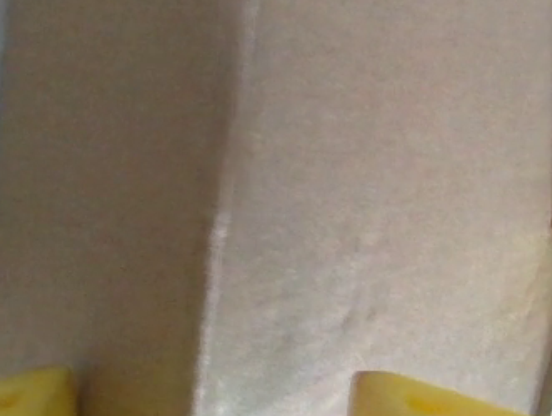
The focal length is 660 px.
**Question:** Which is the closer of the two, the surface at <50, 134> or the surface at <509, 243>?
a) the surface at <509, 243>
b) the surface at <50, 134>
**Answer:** b

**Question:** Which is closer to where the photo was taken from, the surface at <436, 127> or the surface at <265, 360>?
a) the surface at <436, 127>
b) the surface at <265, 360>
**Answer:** b

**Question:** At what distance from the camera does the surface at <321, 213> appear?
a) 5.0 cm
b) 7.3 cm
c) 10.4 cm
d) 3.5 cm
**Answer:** c

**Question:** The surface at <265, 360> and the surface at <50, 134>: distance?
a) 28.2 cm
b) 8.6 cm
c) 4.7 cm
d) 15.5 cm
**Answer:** c

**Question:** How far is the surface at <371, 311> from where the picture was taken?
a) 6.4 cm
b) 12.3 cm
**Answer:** b

